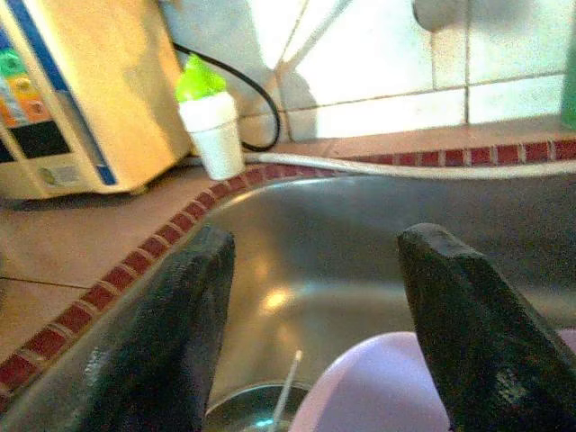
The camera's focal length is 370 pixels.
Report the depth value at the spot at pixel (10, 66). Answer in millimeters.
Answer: 302 mm
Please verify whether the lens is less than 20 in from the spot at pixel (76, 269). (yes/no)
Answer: yes
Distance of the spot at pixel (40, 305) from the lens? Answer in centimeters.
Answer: 23.7 cm
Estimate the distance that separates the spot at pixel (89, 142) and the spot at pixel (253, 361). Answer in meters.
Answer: 0.243 m
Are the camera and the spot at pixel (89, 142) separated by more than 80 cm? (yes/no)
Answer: no
